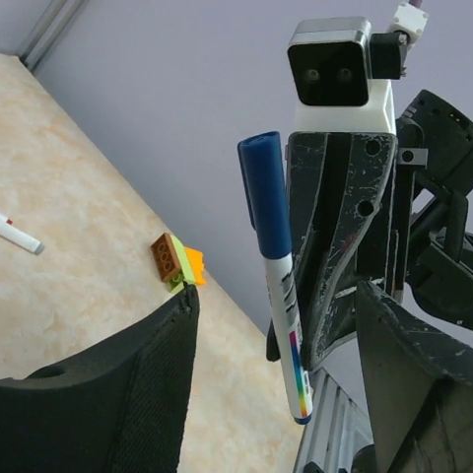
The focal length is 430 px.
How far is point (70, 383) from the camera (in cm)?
6.7
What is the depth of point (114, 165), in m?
0.73
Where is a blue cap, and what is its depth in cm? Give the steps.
Pixel: (259, 148)
Endpoints: (248, 199), (285, 193)
Size in the image = sqrt((285 - 248)^2 + (199 - 193)^2) = 37 px
Real size ≈ 1.1 cm
Depth = focal length * real size / size in the image = 430 * 1.1 / 37 = 12.8 cm
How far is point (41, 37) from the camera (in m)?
0.69
